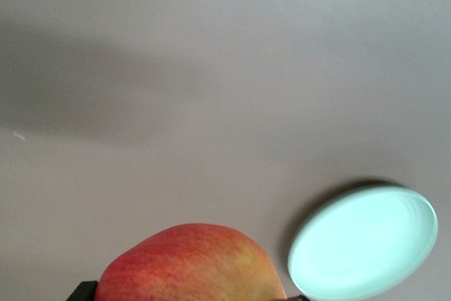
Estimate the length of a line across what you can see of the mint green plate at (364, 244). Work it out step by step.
Actual span ≈ 22.3 cm
Opposite edges: (293, 281), (432, 206)
Span in pixels = √((432 - 293)² + (281 - 206)²) = 158 px
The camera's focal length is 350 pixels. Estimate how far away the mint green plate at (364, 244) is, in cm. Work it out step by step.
Depth = focal length × actual span / span in pixels = 350 × 22.3 / 158 = 49.4 cm
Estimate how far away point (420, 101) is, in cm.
41.3
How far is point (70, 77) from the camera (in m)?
0.339
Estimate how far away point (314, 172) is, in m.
0.445
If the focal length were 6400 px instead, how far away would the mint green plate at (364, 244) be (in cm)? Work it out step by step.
Depth = focal length × actual span / span in pixels = 6400 × 22.3 / 158 = 903.3 cm
